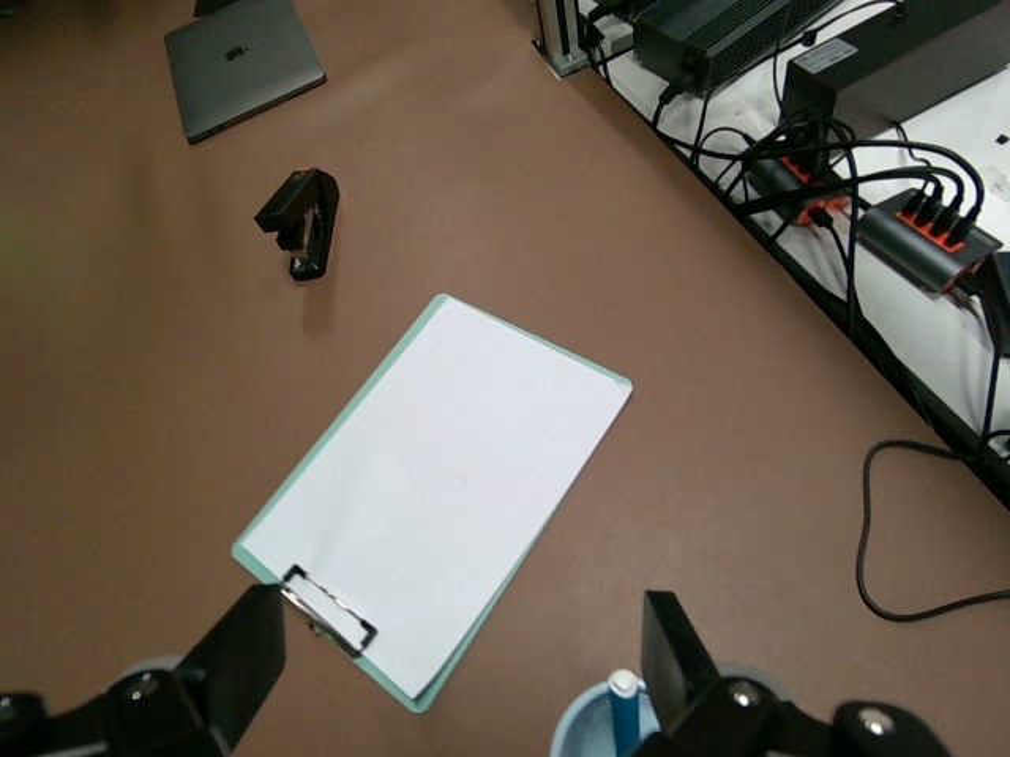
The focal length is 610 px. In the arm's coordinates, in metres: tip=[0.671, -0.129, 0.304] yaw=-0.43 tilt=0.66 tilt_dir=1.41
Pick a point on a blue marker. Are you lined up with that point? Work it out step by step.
Blue marker: at (622, 682)
Going straight down, the gripper lands at: (580, 676)
Error right in the image ≈ 0.033 m
Error up in the image ≈ -0.010 m
Image right, in the arm's axes = (cos(yaw), sin(yaw)) = (cos(-0.43), sin(-0.43)) = (0.909, -0.417)
Image up, in the arm's axes = (-sin(yaw), cos(yaw)) = (0.417, 0.909)
Move = error right * image right + error up * image up = 0.033 * (0.909, -0.417) + (-0.010) * (0.417, 0.909) = (0.026, -0.023) m
Target = tip + move = (0.671, -0.129) + (0.026, -0.023) = (0.697, -0.152) m
Distance to move = sqrt(0.026^2 + (-0.023)^2) = 0.035 m
Lined up (within 0.02 m)? 0.035 >= 0.02, so no
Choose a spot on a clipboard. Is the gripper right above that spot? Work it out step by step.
Clipboard: at (401, 527)
Going straight down, the gripper lands at: (580, 676)
Error right in the image ≈ -0.138 m
Error up in the image ≈ 0.115 m
Image right, in the arm's axes = (cos(yaw), sin(yaw)) = (cos(-0.43), sin(-0.43)) = (0.909, -0.417)
Image up, in the arm's axes = (-sin(yaw), cos(yaw)) = (0.417, 0.909)
Move = error right * image right + error up * image up = -0.138 * (0.909, -0.417) + 0.115 * (0.417, 0.909) = (-0.077, 0.162) m
Target = tip + move = (0.671, -0.129) + (-0.077, 0.162) = (0.594, 0.033) m
Distance to move = sqrt((-0.077)^2 + 0.162^2) = 0.179 m
Lined up (within 0.02 m)? 0.179 >= 0.02, so no
